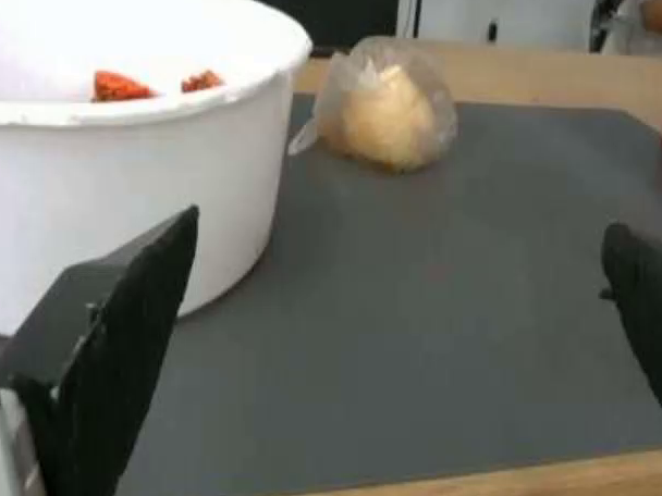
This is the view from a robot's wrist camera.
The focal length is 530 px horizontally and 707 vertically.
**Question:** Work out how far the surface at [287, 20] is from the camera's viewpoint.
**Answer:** 0.327 metres from the camera.

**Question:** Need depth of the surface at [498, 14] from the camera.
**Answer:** It's 3.432 metres away.

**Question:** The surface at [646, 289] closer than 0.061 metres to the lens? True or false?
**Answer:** false

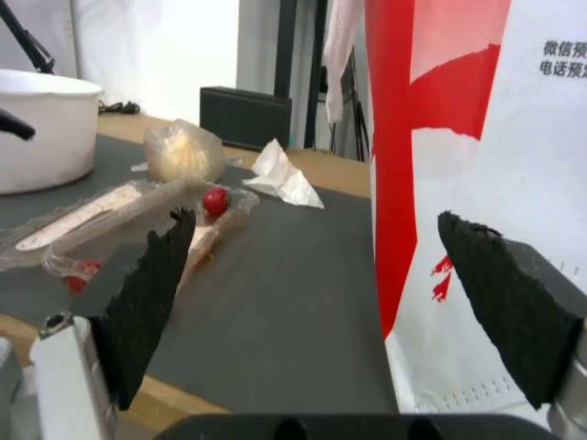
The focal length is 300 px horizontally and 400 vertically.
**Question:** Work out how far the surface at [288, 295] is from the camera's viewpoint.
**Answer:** 0.268 metres from the camera.

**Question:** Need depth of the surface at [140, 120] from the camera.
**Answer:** It's 0.842 metres away.

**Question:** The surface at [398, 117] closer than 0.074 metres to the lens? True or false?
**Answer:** false

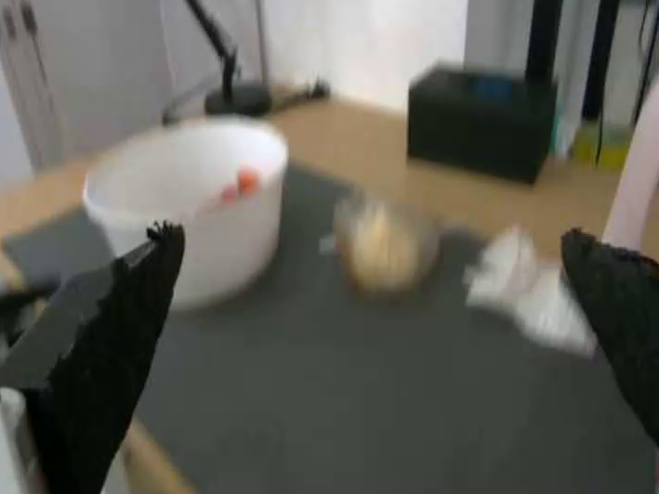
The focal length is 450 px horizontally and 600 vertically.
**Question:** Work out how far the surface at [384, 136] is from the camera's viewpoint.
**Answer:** 0.830 metres from the camera.

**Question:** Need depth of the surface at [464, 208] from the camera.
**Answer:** It's 0.619 metres away.

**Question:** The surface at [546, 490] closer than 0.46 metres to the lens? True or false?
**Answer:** true

